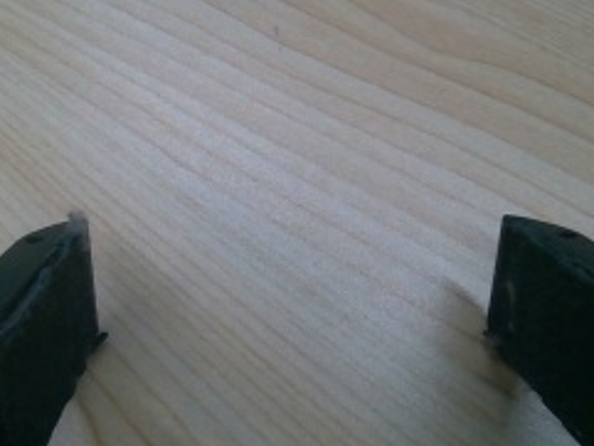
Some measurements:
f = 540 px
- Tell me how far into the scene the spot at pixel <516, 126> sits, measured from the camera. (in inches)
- approximately 7 inches
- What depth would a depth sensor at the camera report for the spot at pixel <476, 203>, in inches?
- approximately 6 inches
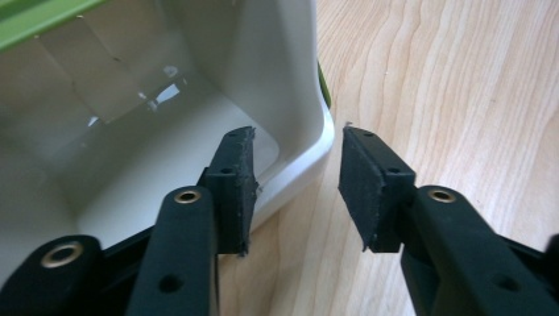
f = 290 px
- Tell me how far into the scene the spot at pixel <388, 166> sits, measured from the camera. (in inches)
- approximately 3 inches
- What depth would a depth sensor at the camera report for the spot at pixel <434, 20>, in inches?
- approximately 10 inches
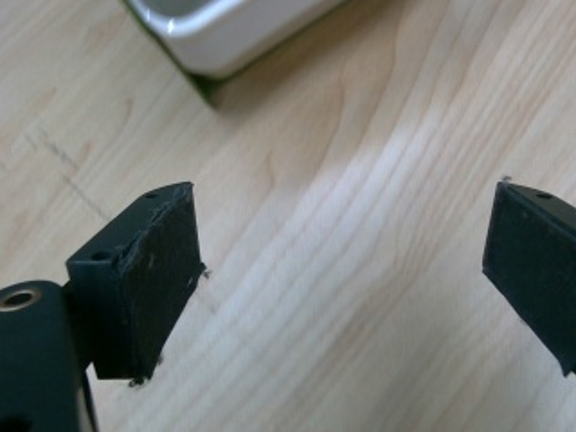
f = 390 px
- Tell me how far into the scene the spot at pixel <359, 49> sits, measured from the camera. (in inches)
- approximately 7 inches
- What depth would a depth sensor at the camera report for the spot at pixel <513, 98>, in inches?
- approximately 6 inches
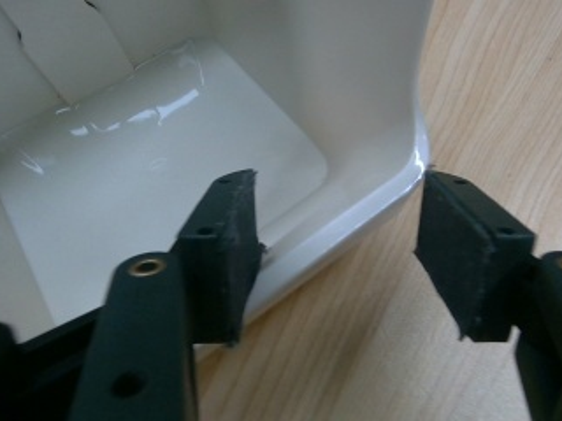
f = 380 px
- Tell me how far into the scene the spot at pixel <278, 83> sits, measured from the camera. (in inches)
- approximately 7 inches
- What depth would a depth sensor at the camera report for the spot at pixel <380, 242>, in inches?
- approximately 6 inches
